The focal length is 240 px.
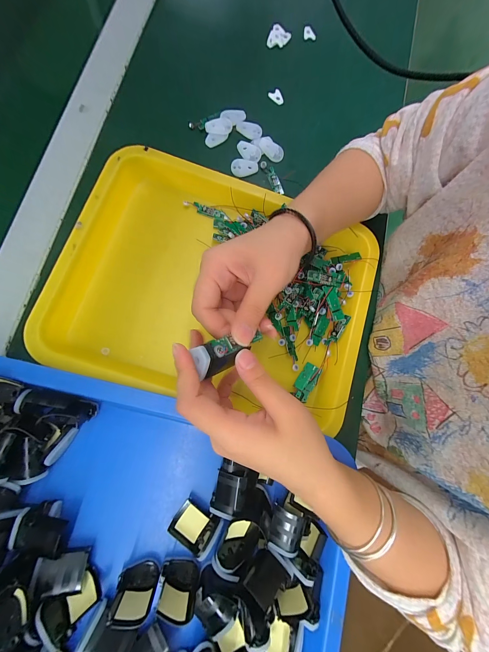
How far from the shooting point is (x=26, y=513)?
21.5 centimetres

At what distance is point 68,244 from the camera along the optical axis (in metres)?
0.254

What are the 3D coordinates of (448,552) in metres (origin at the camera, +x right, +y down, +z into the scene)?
(0.165, 0.183, 0.197)

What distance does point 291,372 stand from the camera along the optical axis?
11.22 inches

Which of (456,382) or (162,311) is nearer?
(456,382)

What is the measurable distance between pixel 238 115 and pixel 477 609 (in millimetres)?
543

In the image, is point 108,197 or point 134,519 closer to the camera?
point 134,519

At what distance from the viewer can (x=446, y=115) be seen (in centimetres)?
19.8

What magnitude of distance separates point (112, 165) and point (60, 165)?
11.9cm

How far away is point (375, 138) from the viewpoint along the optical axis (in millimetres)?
254

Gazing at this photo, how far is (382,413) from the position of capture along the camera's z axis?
0.301 metres

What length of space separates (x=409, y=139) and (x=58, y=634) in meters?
0.521

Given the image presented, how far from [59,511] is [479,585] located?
0.348 meters

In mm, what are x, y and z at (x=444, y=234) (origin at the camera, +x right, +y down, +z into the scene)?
(186, -85, 226)

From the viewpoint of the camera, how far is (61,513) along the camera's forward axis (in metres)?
0.231

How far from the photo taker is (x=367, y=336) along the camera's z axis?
0.972 feet

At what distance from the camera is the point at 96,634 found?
0.207m

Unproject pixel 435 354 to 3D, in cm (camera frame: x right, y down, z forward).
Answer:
(17.1, 2.5, 21.9)

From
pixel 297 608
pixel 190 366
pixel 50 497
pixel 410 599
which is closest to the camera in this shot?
pixel 190 366

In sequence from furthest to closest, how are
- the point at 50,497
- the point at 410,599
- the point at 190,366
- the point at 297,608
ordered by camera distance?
1. the point at 50,497
2. the point at 297,608
3. the point at 410,599
4. the point at 190,366

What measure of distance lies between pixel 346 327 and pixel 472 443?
13.9 cm

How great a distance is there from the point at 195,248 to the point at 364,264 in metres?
0.202

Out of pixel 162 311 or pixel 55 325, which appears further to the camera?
pixel 162 311
